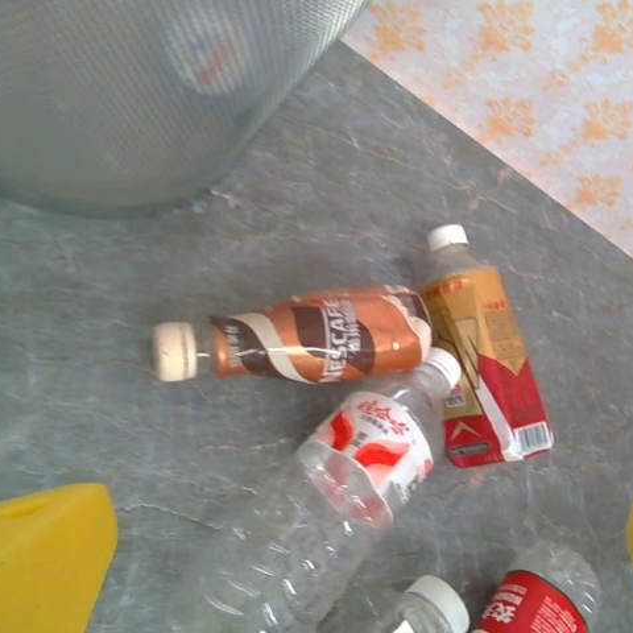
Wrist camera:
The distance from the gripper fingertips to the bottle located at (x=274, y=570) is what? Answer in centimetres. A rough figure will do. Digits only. 20
